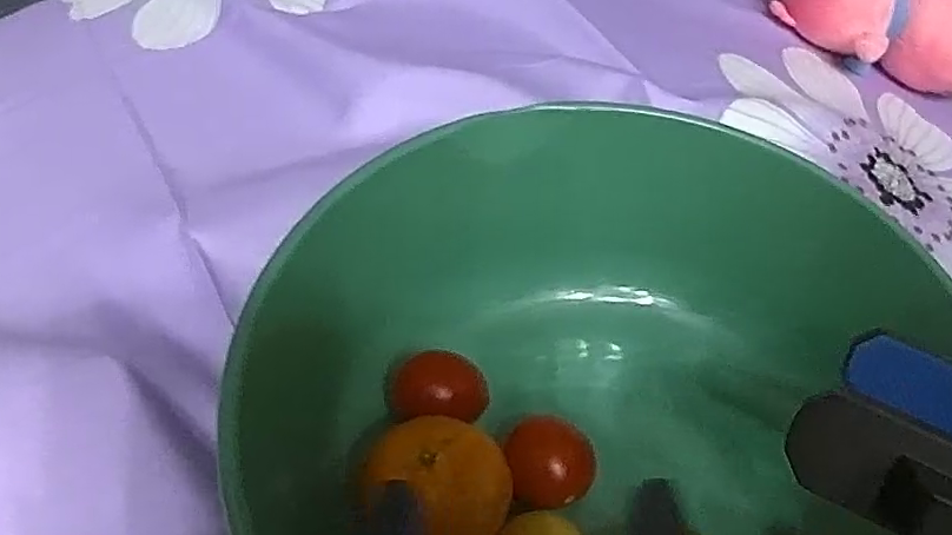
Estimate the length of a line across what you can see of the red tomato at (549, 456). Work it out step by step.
Physical span ≈ 2.7 cm
Endpoints: (539, 416), (563, 506)
Span in pixels = √((563 − 539)² + (506 − 416)²) = 93 px
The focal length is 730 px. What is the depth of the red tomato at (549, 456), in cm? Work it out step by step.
Distance from the camera = focal length × physical span ÷ span in pixels = 730 × 2.7 ÷ 93 = 21.2 cm
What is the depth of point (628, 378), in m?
0.247
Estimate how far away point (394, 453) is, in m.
0.189
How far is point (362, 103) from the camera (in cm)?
30.8
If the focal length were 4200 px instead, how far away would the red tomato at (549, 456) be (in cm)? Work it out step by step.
Distance from the camera = focal length × physical span ÷ span in pixels = 4200 × 2.7 ÷ 93 = 121.9 cm
